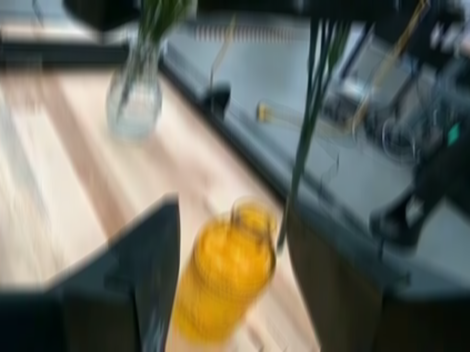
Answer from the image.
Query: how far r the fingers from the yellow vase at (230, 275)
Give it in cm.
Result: Approx. 15.6 centimetres.
